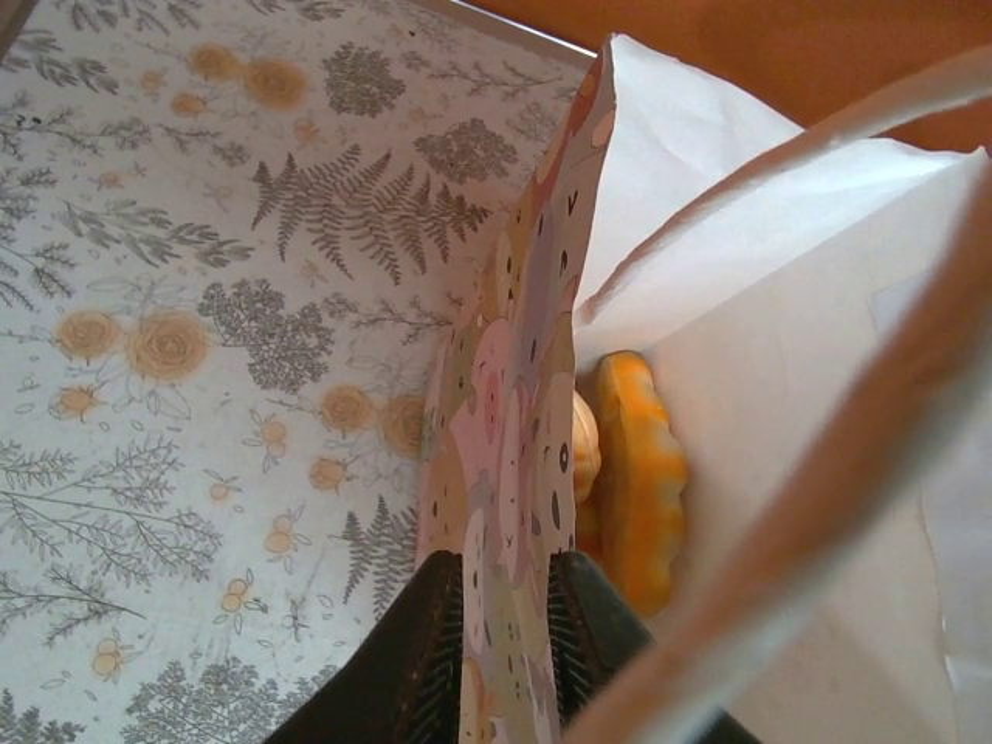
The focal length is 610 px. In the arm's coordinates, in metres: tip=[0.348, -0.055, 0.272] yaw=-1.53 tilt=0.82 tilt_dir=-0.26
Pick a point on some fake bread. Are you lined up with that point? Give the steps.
Fake bread: pixel (642, 479)
Going straight down, the gripper lands at: (364, 572)
Offset right in the picture: about 0.120 m
Offset up in the picture: about 0.042 m
Picture right, in the arm's axes = (cos(yaw), sin(yaw)) = (cos(-1.53), sin(-1.53)) = (0.041, -0.999)
Picture up, in the arm's axes = (-sin(yaw), cos(yaw)) = (0.999, 0.041)
Move = offset right * picture right + offset up * picture up = 0.120 * (0.041, -0.999) + 0.042 * (0.999, 0.041) = (0.047, -0.118) m
New position = tip + move = (0.348, -0.055) + (0.047, -0.118) = (0.395, -0.173) m
Distance to move = sqrt(0.047^2 + (-0.118)^2) = 0.127 m
Lined up (within 0.02 m)? 0.127 >= 0.02, so no
